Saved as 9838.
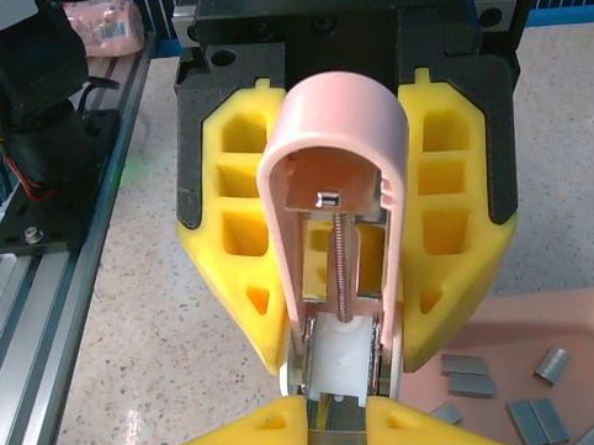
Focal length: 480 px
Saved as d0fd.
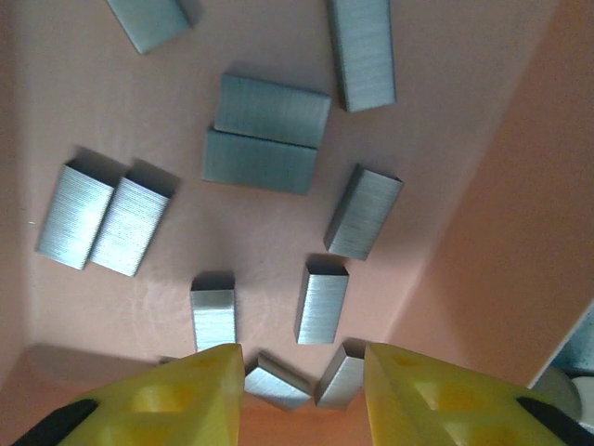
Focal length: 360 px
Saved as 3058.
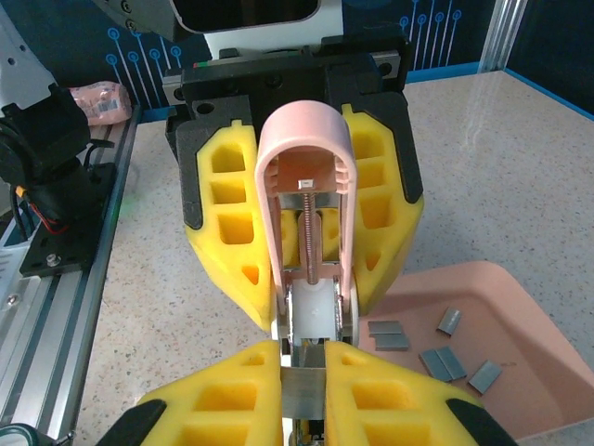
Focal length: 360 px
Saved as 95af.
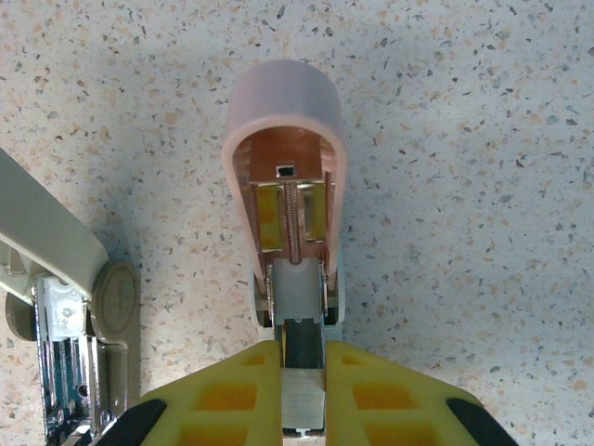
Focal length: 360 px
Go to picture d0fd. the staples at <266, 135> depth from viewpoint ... 9cm
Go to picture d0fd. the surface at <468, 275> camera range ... 10cm
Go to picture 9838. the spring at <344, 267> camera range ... 9cm
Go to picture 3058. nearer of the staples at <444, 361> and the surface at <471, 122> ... the staples at <444, 361>
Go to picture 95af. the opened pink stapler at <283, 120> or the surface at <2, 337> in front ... the opened pink stapler at <283, 120>
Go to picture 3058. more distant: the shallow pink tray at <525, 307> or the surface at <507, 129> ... the surface at <507, 129>
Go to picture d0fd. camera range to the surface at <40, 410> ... 11cm
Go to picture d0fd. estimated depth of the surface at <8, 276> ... 10cm
